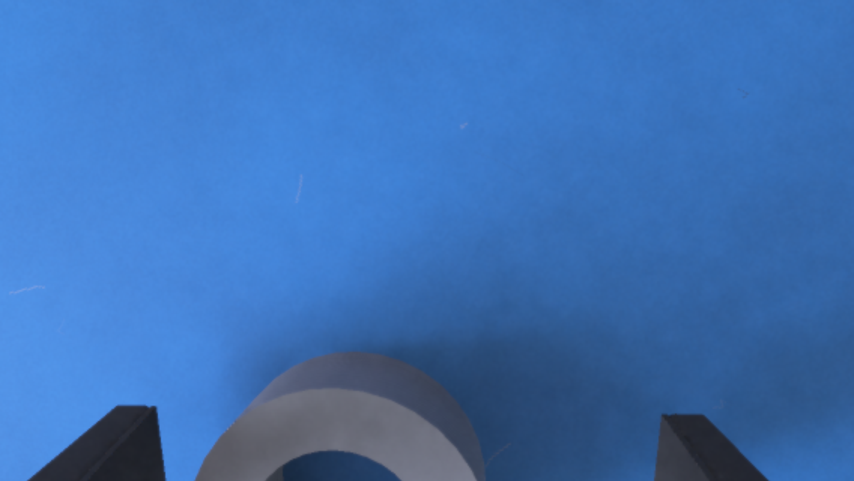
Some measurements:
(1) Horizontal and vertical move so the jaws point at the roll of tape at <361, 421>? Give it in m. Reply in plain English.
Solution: 0.007 meters to the left and 0.011 meters up to line up with the roll of tape.
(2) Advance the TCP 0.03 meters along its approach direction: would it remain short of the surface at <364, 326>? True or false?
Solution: false
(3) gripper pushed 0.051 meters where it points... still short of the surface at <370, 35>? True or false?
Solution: false
